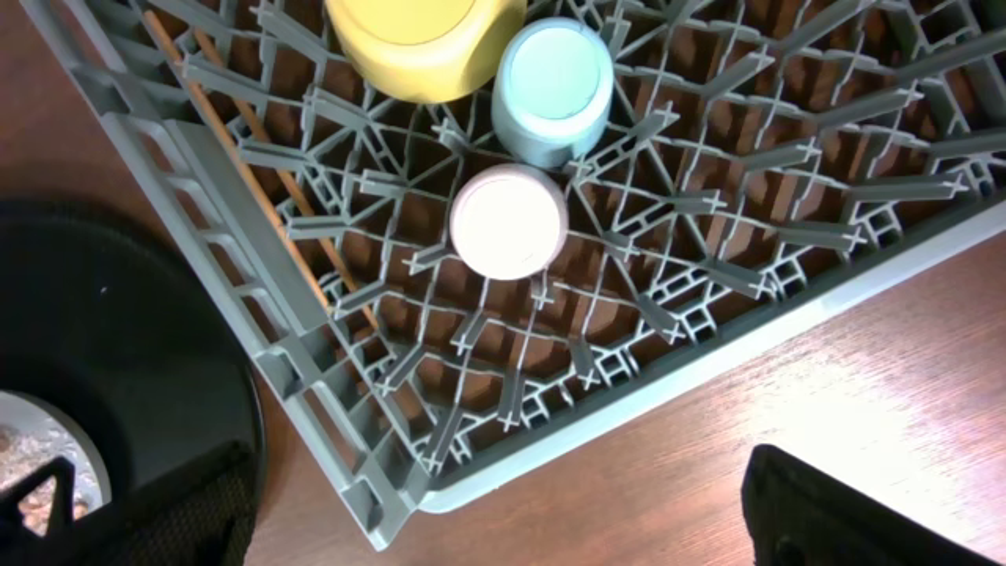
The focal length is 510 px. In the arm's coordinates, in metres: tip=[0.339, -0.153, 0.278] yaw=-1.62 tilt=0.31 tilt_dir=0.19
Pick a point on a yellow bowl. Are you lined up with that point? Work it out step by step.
Yellow bowl: pixel (425, 46)
Going straight down, the gripper lands at: (528, 284)
Gap right in the picture: about -0.056 m
Gap up in the picture: about 0.136 m
Picture right, in the arm's axes = (cos(yaw), sin(yaw)) = (cos(-1.62), sin(-1.62)) = (-0.049, -0.999)
Picture up, in the arm's axes = (-sin(yaw), cos(yaw)) = (0.999, -0.049)
Move = gap right * picture right + gap up * picture up = -0.056 * (-0.049, -0.999) + 0.136 * (0.999, -0.049) = (0.139, 0.049) m
Target = tip + move = (0.339, -0.153) + (0.139, 0.049) = (0.478, -0.104) m
Distance to move = sqrt(0.139^2 + 0.049^2) = 0.147 m
Lined up (within 0.02 m)? 0.147 >= 0.02, so no
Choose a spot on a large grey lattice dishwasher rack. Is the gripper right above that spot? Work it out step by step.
Large grey lattice dishwasher rack: pixel (771, 194)
Going straight down, the gripper lands at: (528, 284)
Gap right in the picture: about 0.166 m
Gap up in the picture: about 0.064 m
Picture right, in the arm's axes = (cos(yaw), sin(yaw)) = (cos(-1.62), sin(-1.62)) = (-0.049, -0.999)
Picture up, in the arm's axes = (-sin(yaw), cos(yaw)) = (0.999, -0.049)
Move = gap right * picture right + gap up * picture up = 0.166 * (-0.049, -0.999) + 0.064 * (0.999, -0.049) = (0.056, -0.169) m
Target = tip + move = (0.339, -0.153) + (0.056, -0.169) = (0.395, -0.322) m
Distance to move = sqrt(0.056^2 + (-0.169)^2) = 0.178 m
Lined up (within 0.02 m)? 0.178 >= 0.02, so no
